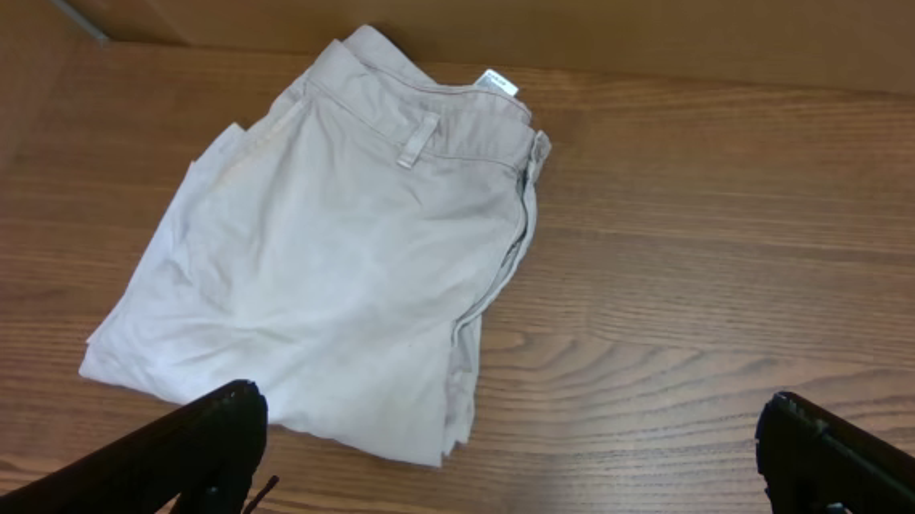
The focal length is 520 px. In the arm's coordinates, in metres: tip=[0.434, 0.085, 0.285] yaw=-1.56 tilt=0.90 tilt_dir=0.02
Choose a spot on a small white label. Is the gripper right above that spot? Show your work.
Small white label: at (490, 73)
Going straight down, the gripper lands at: (514, 458)
Gap right in the picture ≈ -0.027 m
Gap up in the picture ≈ 0.332 m
Picture right, in the arm's axes = (cos(yaw), sin(yaw)) = (cos(-1.56), sin(-1.56)) = (0.011, -1.000)
Picture up, in the arm's axes = (-sin(yaw), cos(yaw)) = (1.000, 0.011)
Move = gap right × picture right + gap up × picture up = -0.027 × (0.011, -1.000) + 0.332 × (1.000, 0.011) = (0.332, 0.031) m
Goal = tip + move = (0.434, 0.085) + (0.332, 0.031) = (0.766, 0.116) m
Distance to move = √(0.332² + 0.031²) = 0.333 m
Lined up (within 0.02 m)? 0.333 ≥ 0.02, so no
